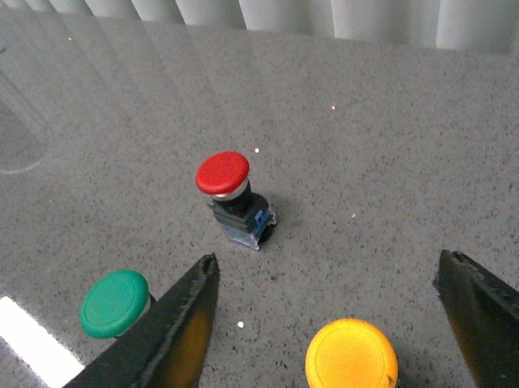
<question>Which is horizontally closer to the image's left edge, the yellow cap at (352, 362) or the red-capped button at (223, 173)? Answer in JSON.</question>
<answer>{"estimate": "the red-capped button"}</answer>
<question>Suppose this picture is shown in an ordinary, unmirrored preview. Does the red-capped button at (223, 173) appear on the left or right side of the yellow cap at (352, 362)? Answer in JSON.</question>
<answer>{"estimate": "left"}</answer>
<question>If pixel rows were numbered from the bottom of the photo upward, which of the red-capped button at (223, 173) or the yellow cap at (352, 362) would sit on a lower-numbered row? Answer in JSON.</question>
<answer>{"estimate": "the yellow cap"}</answer>
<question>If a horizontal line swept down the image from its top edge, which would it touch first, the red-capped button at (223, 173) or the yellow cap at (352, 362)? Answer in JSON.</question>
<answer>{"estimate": "the red-capped button"}</answer>
